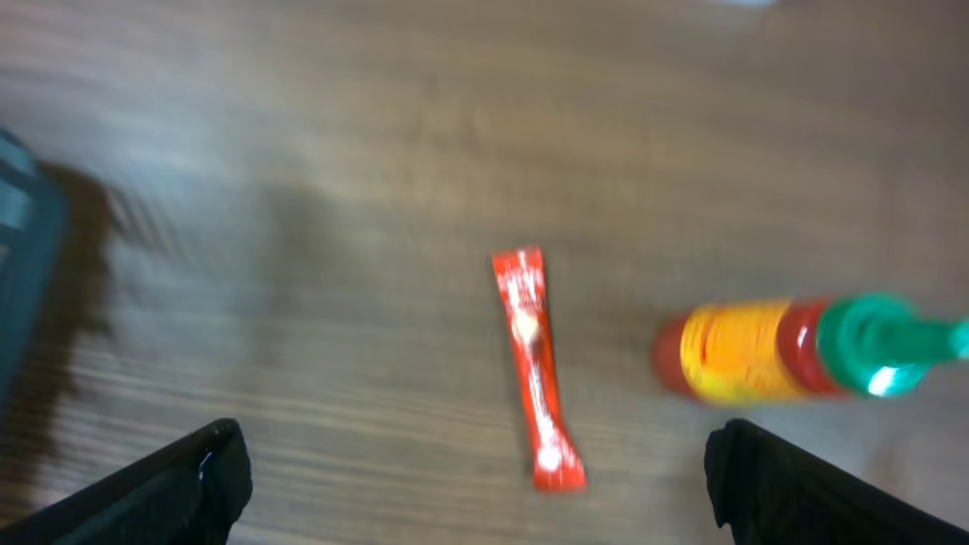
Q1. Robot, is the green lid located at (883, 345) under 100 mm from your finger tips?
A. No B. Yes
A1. A

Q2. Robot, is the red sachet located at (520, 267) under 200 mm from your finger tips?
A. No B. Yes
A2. A

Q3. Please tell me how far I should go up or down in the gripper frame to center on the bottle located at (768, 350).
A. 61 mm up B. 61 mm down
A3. B

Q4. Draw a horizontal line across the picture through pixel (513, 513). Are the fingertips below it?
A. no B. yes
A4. A

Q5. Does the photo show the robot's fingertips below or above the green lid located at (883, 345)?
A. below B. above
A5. A

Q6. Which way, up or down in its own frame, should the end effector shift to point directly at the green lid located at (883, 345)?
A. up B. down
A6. B

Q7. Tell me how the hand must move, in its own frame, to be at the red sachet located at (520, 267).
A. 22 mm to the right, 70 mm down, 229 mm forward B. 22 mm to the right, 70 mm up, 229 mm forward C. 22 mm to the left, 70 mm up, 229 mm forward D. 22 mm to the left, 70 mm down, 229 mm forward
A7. A

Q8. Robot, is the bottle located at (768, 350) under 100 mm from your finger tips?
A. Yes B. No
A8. B

